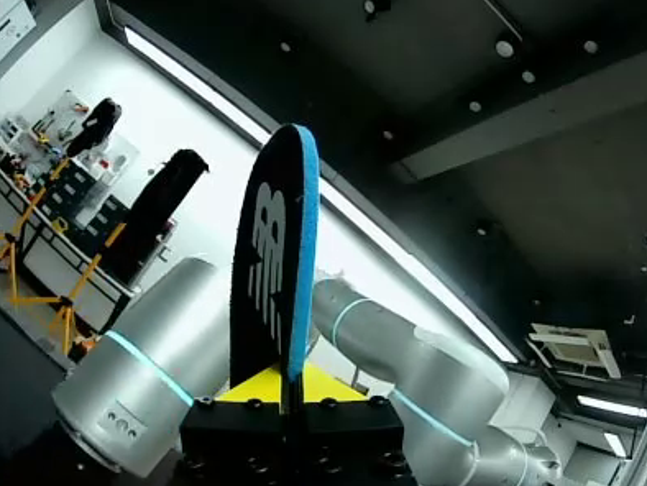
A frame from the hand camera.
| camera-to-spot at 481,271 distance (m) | 3.75 |
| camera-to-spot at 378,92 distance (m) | 2.81 |
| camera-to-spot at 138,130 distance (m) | 2.86 |
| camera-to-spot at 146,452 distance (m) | 0.19 |
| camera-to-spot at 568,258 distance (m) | 2.88 |
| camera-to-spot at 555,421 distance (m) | 4.71 |
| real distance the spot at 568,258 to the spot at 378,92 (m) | 2.49 |
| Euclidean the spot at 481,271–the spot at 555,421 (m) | 3.98 |
